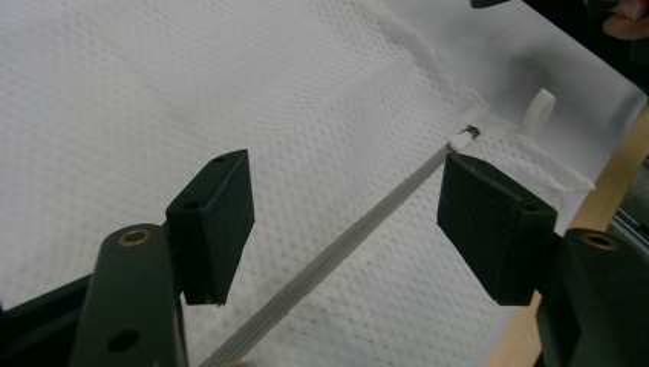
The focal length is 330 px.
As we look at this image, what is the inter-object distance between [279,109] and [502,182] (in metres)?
0.163

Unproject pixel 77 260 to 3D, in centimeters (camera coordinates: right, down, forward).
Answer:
(-11.6, 3.6, 15.4)

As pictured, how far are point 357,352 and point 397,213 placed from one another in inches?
3.24

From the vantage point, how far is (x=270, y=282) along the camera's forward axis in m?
0.169

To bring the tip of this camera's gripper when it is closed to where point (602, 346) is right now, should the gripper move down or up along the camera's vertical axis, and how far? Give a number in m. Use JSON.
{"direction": "down", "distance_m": 0.022}

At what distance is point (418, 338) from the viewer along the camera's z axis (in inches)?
6.79

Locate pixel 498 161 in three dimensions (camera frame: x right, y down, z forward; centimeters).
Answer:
(12.3, -1.6, 23.4)

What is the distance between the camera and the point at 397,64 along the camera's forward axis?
0.268 meters

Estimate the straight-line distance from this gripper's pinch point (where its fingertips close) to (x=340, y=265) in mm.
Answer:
82

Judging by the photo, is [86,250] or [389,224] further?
[389,224]

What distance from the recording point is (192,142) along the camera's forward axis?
195 mm

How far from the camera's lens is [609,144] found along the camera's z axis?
0.280m

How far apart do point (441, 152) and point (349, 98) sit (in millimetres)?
75

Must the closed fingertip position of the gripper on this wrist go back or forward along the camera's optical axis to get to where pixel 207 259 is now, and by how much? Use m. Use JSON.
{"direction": "back", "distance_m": 0.034}

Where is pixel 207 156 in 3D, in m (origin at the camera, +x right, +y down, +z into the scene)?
(-0.068, -0.016, 0.193)

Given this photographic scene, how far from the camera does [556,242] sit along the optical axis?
0.076 meters

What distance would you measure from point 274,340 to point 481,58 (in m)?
0.287

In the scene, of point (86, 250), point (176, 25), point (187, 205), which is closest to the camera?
point (187, 205)

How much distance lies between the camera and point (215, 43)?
0.769 ft

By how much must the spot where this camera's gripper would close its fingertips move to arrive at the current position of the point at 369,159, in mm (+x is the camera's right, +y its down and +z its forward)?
(20, -18, 107)

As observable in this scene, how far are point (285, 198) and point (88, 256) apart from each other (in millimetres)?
100

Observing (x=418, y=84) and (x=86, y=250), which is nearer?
(x=86, y=250)

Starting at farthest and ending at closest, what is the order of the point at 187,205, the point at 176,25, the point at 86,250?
1. the point at 176,25
2. the point at 86,250
3. the point at 187,205

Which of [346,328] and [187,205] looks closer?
[187,205]

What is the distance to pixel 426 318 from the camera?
17.8 cm

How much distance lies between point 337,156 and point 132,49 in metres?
0.151

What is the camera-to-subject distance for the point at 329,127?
22.2 cm
